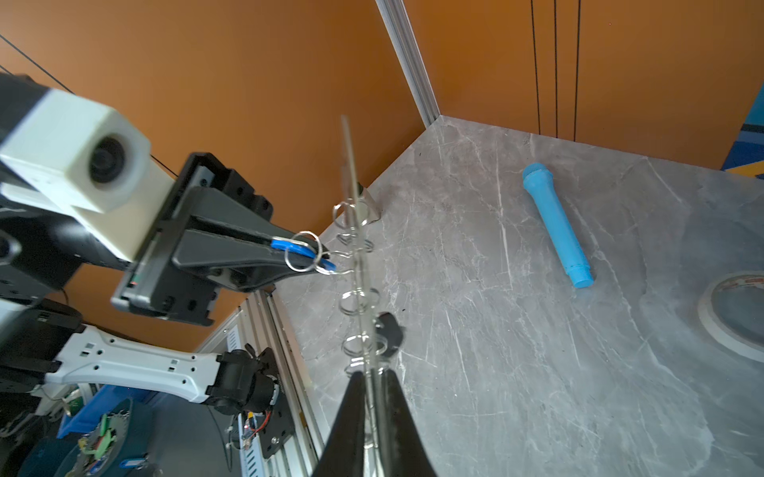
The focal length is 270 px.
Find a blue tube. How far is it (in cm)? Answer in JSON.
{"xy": [537, 176], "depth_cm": 49.1}
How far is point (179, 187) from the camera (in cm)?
17.3
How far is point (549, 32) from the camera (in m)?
0.450
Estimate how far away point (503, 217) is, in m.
0.531
